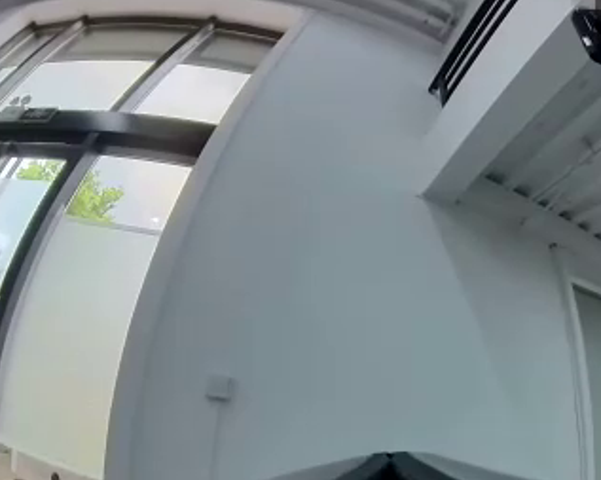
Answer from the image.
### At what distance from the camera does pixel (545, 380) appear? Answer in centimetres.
106.4 cm

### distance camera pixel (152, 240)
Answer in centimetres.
159.6 cm

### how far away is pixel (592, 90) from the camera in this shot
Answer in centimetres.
95.2 cm

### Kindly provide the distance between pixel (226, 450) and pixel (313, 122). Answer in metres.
1.734 m

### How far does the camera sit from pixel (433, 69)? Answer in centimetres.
259.3 cm

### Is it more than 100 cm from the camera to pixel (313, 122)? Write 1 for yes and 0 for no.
1

